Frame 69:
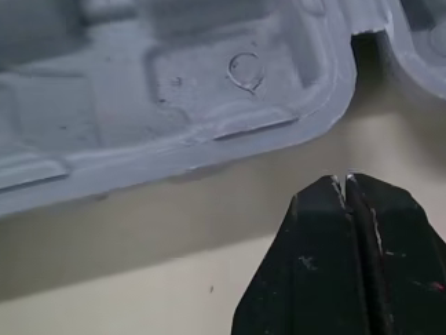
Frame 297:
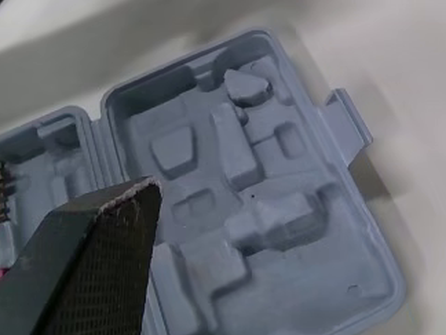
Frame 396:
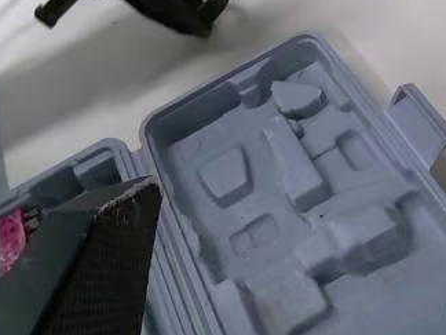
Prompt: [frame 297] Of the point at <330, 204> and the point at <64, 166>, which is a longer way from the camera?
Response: point at <64, 166>

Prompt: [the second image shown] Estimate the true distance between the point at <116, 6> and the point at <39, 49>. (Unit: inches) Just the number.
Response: 2.6

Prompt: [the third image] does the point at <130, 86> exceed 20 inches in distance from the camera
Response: No.

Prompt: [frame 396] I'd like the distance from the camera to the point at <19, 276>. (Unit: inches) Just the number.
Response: 2.7

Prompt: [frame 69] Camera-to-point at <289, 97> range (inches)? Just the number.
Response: 4.7

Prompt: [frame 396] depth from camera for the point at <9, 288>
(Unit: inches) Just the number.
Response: 2.6

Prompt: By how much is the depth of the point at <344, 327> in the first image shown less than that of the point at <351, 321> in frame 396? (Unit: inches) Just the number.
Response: 7.1

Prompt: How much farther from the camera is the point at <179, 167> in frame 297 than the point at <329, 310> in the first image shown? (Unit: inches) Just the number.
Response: 10.6

